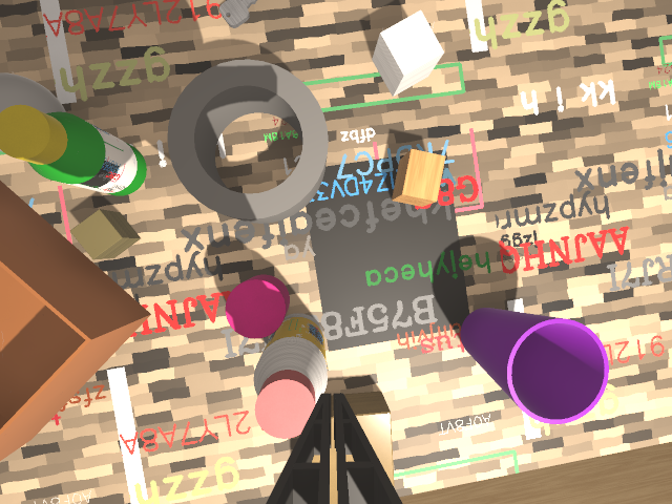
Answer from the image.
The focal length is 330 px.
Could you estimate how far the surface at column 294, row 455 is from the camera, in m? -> 0.092
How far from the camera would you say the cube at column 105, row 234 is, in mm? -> 248
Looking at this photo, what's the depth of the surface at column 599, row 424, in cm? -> 30.5
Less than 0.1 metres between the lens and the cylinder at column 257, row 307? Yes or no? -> No
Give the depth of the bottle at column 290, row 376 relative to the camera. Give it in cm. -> 16.8
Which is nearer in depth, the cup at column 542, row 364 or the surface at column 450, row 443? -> cup at column 542, row 364
